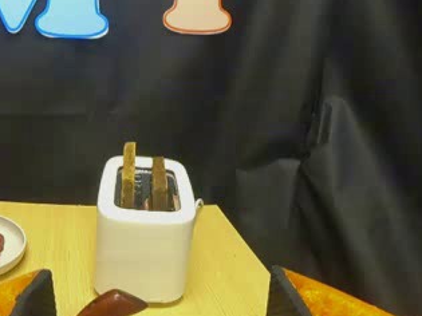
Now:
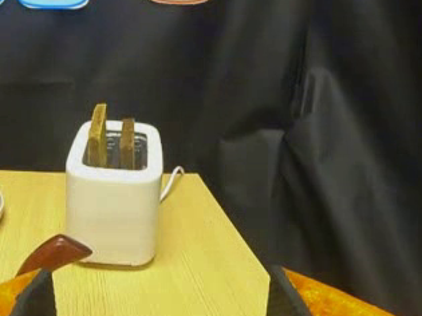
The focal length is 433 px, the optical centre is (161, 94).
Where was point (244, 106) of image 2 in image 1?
[261, 136]
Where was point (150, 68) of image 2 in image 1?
[168, 99]
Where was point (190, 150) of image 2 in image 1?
[207, 181]
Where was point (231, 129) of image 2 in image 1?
[247, 159]
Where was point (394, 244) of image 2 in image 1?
[410, 270]
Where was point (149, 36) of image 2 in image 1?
[168, 66]
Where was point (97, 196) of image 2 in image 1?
[128, 237]
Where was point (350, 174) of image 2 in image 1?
[367, 203]
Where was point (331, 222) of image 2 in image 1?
[348, 250]
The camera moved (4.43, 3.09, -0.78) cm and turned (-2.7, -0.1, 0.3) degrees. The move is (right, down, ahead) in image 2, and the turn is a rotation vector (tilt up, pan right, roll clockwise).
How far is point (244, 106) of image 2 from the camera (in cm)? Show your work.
Match in image 1: (261, 136)
Lens distortion: too large to triangulate
Estimated depth ≈ 106.7 cm
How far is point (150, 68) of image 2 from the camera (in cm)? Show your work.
Match in image 1: (168, 99)
Lens distortion: small
With the camera's turn undone = (168, 99) rotated by (2.7, 0.1, -0.3) degrees = (169, 79)
Parallax in x = 169 - 150 = 19 px
Pixels from centre = 169 - 161 = 8 px
Depth = (focal length × move right - pixels from centre × move ahead) / parallax = (433 × 4.43 - 8 × (-0.78)) / 19 = (1918.19 - (-6.24)) / 19 = 1924.43 / 19 = 101.3 cm
